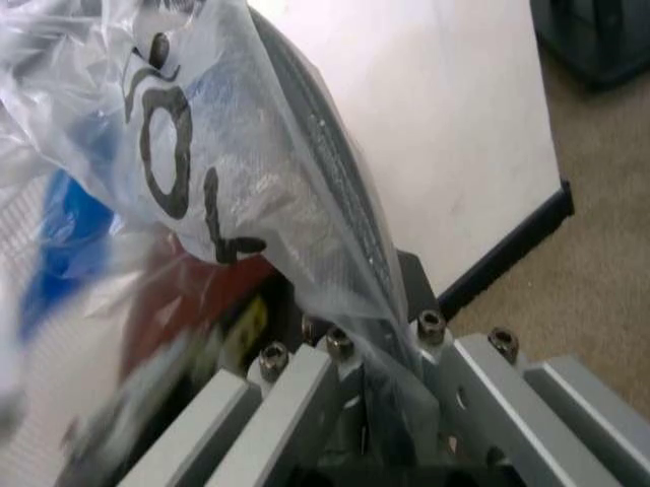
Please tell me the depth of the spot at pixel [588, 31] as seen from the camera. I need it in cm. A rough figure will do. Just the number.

71

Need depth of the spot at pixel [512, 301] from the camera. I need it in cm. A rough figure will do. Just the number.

56

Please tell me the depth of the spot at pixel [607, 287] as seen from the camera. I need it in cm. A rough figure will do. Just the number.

49

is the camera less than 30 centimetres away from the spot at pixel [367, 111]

no

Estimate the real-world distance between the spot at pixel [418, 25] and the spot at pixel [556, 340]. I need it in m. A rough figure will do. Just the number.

0.40

